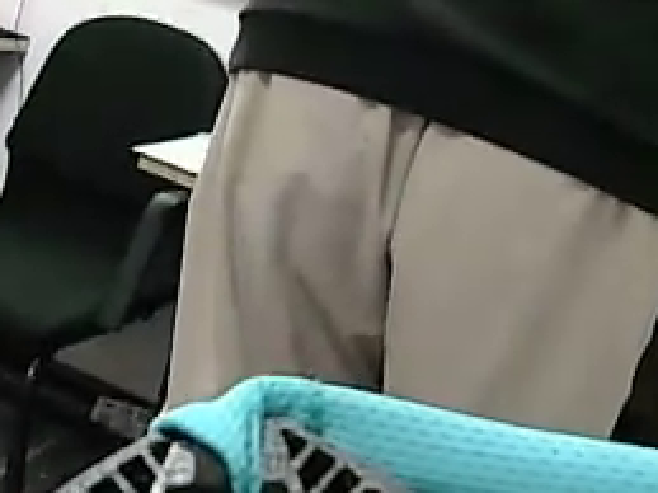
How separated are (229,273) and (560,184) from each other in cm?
21.9

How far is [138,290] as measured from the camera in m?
1.981

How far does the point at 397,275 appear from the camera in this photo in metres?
0.702

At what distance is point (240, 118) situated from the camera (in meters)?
0.734

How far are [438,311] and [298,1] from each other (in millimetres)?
204

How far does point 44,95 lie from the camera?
2.313m

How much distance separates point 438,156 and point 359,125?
51 millimetres

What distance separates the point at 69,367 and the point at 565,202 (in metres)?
1.674

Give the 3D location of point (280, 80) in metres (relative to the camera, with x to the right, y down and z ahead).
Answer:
(-0.030, -0.102, 0.707)

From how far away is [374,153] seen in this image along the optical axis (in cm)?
68.9

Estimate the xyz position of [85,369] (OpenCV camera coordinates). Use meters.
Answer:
(-0.466, 0.235, 2.186)

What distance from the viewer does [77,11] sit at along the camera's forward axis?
2.382 metres

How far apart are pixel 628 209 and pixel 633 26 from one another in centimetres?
10.3

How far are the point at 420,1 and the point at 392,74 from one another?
0.044 meters

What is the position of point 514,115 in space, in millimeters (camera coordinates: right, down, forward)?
(105, -74, 656)

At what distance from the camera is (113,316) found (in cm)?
190.3

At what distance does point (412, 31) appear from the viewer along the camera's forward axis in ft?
2.163

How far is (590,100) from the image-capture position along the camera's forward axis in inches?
25.68
